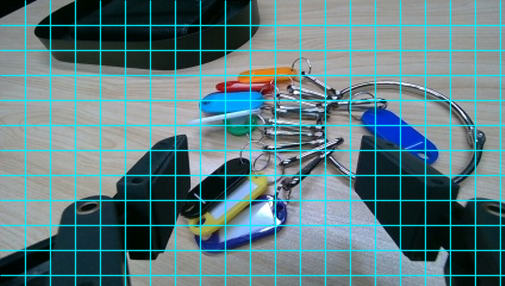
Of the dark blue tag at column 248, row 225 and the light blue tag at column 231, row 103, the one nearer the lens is the dark blue tag.
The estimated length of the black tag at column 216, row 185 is 47 millimetres.
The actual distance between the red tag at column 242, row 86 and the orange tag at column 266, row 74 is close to 23 millimetres.
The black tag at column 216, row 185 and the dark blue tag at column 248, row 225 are 29 millimetres apart.
